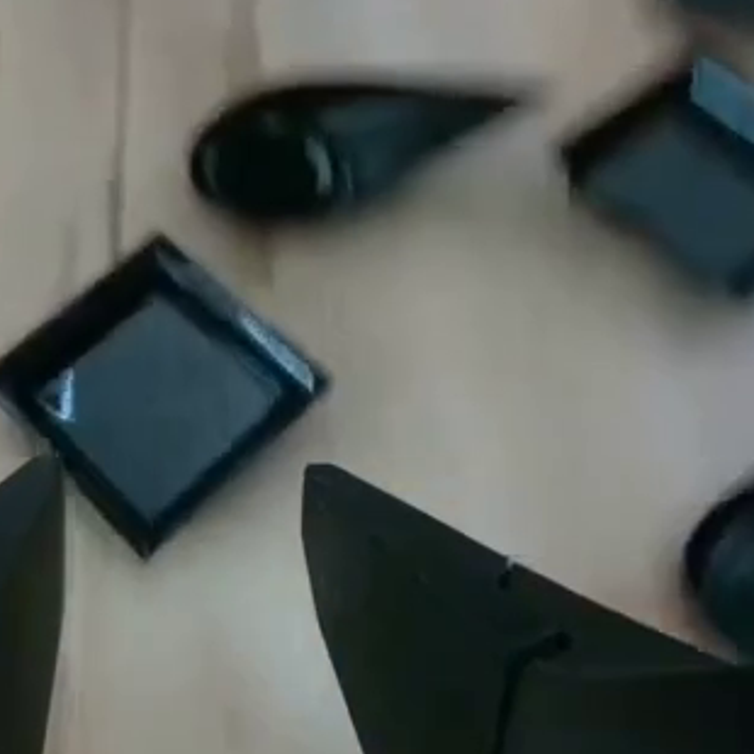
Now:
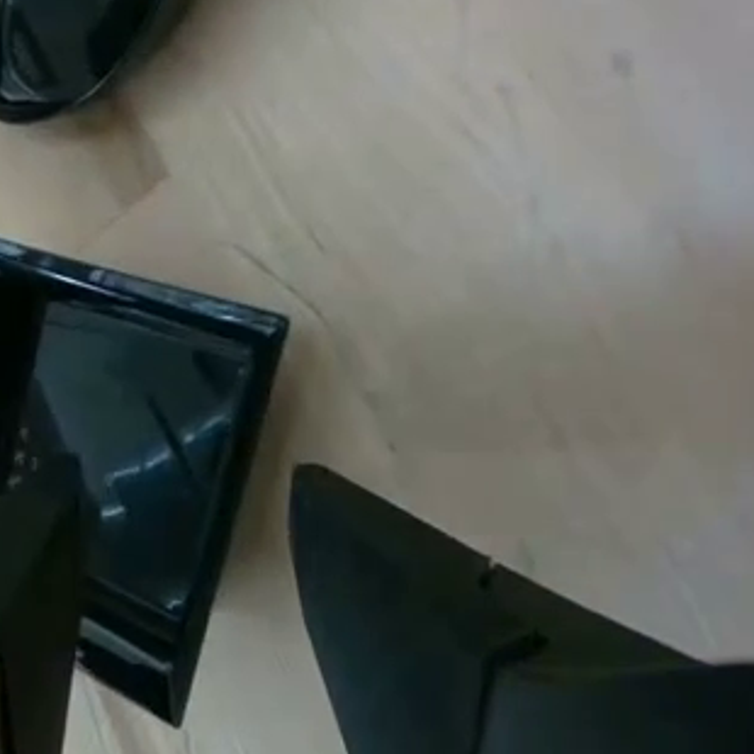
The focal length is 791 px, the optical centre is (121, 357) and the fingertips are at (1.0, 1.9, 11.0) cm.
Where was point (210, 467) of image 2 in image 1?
[229, 440]
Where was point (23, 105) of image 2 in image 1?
[216, 194]
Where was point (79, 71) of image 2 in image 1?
[263, 201]
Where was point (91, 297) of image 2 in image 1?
[195, 309]
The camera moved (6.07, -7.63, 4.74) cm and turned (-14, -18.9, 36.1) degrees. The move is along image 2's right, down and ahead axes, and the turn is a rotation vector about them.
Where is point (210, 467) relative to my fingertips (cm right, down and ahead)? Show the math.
In image 1: (229, 440)
Lens distortion: small
With the camera's turn undone = (229, 440) rotated by (14, 18.9, -36.1) degrees = (474, 77)
Parallax in y = 77 - 467 = -390 px
Pixels from centre = 77 - 357 = -280 px
Depth = (focal length * move down - pixels from centre * move ahead) / parallax = (791 * (-7.63) - (-280) * 4.74) / (-390) = (-6035.33 - (-1327.2)) / (-390) = -4708.13 / (-390) = 12.1 cm
Right of the camera = (x - centre x) * depth / focal length = (210 - 121) * 12.1 / 791 = 1.4 cm
Down from the camera = (y - centre y) * depth / focal length = (467 - 357) * 12.1 / 791 = 1.7 cm
Offset = (right, down, depth) - fingertips = (1.4, 1.7, 12.1) - (1.0, 1.9, 11.0) = (0.4, -0.2, 1.1) cm
Between the fingers? maybe
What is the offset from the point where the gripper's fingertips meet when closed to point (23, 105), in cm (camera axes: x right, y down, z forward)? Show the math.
In image 1: (216, 194)
Lens distortion: small
With the camera's turn undone = (216, 194) rotated by (14, 18.9, -36.1) degrees = (299, -152)
Parallax in x = 299 - 23 = 276 px
Pixels from centre = 299 - 121 = 178 px
Depth = (focal length * move right - pixels from centre * move ahead) / parallax = (791 * 6.07 - 178 * 4.74) / 276 = (4801.37 - 843.72) / 276 = 3957.65 / 276 = 14.3 cm
Right of the camera = (x - centre x) * depth / focal length = (23 - 121) * 14.3 / 791 = -1.8 cm
Down from the camera = (y - centre y) * depth / focal length = (105 - 357) * 14.3 / 791 = -4.6 cm
Offset = (right, down, depth) - fingertips = (-1.8, -4.6, 14.3) - (1.0, 1.9, 11.0) = (-2.8, -6.5, 3.3) cm
Between the fingers? no
